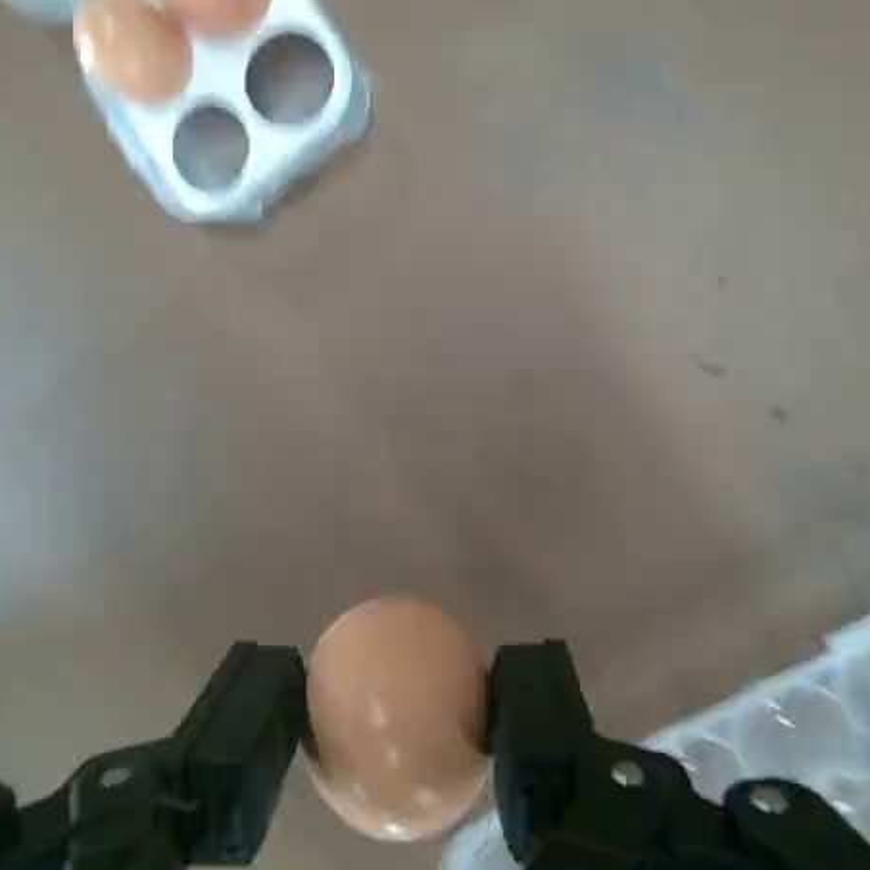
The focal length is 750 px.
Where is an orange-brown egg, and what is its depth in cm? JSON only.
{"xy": [398, 709], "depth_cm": 12.5}
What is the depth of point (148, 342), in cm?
37.3
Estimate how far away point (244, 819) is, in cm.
10.2
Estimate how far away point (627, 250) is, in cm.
31.7
